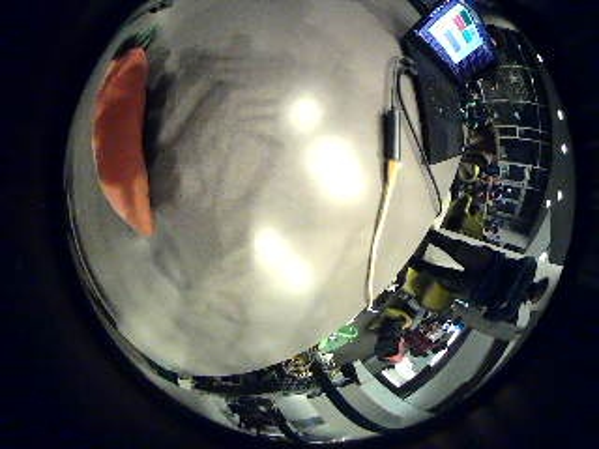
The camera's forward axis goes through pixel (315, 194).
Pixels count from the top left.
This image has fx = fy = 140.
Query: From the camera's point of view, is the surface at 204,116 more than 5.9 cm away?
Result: Yes
